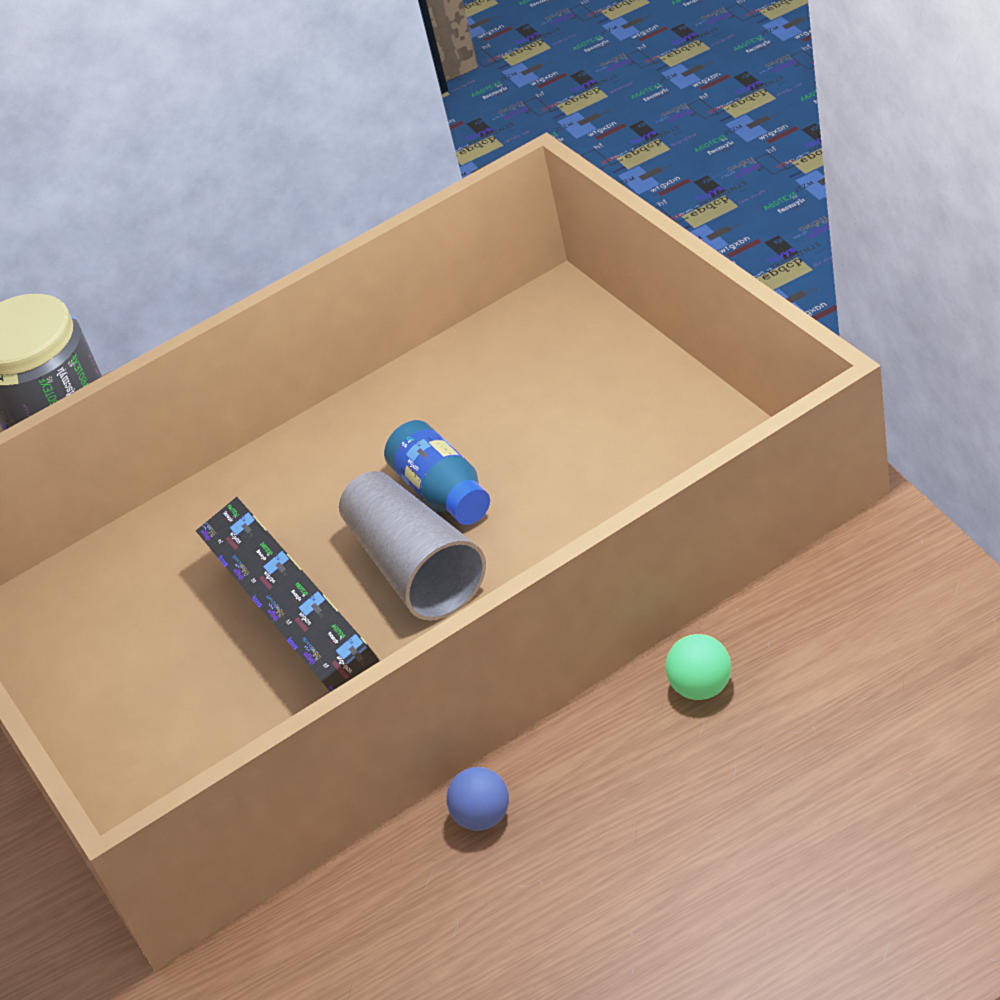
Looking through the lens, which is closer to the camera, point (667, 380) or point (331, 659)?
point (331, 659)

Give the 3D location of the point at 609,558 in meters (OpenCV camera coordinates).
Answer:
(0.070, 0.037, 1.267)

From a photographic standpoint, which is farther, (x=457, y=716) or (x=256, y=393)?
(x=256, y=393)

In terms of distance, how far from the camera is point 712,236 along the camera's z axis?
264.5 cm

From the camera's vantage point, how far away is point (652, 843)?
122.9 cm

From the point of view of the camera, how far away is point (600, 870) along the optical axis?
4.009 ft

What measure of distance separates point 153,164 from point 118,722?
73.8cm

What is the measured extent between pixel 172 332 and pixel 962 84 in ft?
2.805

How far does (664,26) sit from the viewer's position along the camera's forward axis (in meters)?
3.032

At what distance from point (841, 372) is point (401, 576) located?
0.331m

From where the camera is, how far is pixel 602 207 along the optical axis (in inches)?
60.51

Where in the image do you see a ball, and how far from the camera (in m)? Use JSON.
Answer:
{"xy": [477, 798], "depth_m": 1.234}

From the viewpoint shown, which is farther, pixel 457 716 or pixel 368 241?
pixel 368 241

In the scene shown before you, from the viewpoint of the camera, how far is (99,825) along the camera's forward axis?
132.0 cm

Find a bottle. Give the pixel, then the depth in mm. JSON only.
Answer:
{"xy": [436, 471], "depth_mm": 1439}

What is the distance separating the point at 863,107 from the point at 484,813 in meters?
0.868

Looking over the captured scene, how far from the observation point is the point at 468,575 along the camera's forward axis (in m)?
1.399

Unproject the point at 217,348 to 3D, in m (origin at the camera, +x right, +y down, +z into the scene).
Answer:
(-0.214, -0.115, 1.500)

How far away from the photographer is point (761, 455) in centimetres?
129.8
